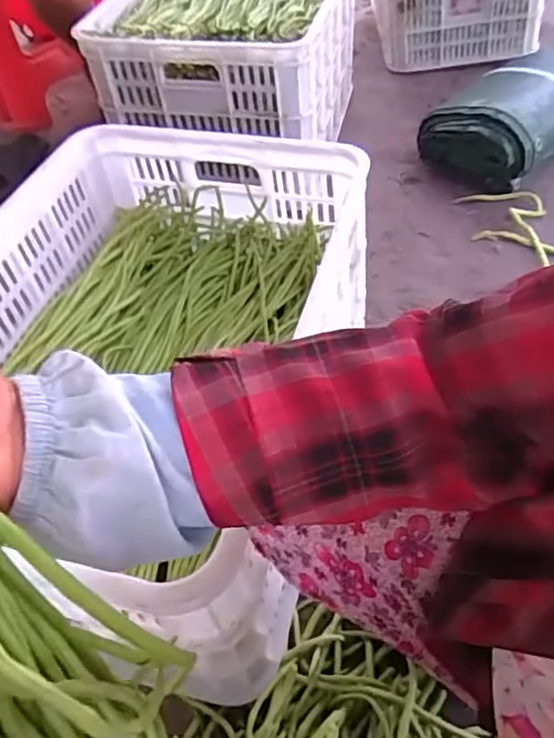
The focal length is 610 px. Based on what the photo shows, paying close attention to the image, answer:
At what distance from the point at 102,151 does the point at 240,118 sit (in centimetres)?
31.3

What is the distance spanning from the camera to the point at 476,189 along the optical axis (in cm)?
118.7

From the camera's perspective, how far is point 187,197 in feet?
2.968

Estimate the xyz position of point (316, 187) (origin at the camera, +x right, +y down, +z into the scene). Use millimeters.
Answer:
(56, -248, 826)

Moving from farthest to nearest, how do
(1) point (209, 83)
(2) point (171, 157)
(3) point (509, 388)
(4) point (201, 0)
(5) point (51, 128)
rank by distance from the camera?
(5) point (51, 128) > (4) point (201, 0) > (1) point (209, 83) > (2) point (171, 157) > (3) point (509, 388)

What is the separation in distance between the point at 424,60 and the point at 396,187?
1.835 ft

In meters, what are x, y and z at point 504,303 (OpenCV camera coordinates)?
(0.107, -0.031, 0.276)

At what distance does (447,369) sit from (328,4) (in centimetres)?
119.2

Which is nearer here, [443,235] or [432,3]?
[443,235]

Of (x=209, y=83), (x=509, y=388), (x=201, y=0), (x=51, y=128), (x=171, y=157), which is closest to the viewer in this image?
(x=509, y=388)

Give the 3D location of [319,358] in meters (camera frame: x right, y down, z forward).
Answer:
(0.022, -0.005, 0.302)

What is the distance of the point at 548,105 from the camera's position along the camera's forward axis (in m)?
1.178

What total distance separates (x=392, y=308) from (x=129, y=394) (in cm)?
85.6

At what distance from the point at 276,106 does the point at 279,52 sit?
0.094 metres

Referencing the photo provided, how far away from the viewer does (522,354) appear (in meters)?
0.263

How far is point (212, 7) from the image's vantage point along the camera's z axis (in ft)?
3.757

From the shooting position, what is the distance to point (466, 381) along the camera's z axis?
0.930 feet

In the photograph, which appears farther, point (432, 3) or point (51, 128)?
point (51, 128)

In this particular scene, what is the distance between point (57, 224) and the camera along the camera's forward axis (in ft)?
2.762

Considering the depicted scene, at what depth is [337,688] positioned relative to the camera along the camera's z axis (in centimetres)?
63.8

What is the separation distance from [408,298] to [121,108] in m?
0.624

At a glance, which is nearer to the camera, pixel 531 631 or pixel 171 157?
pixel 531 631

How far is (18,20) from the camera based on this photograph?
165.2 cm
